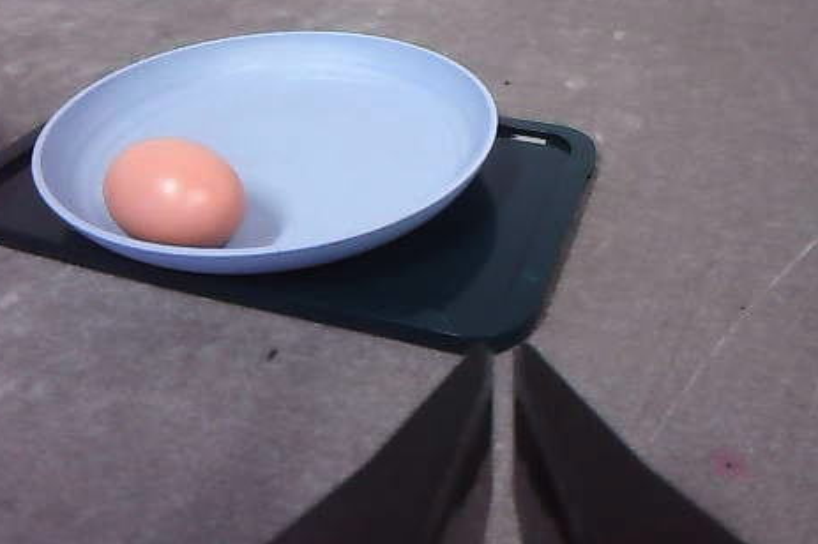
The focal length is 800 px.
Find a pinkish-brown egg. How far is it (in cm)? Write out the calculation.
Location: (175, 195)
Endpoints: (102, 188), (245, 196)
Size in the image = √((245 - 102)² + (196 - 188)²) = 143 px
Physical size ≈ 5.2 cm
Distance = focal length · physical size / size in the image = 800 · 5.2 / 143 = 29.1 cm
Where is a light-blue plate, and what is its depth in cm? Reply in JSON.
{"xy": [363, 124], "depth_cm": 40.4}
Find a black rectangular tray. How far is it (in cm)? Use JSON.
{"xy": [502, 267], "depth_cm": 32.5}
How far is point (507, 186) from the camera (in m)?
0.376
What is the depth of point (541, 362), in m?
0.116
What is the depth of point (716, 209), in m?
0.373
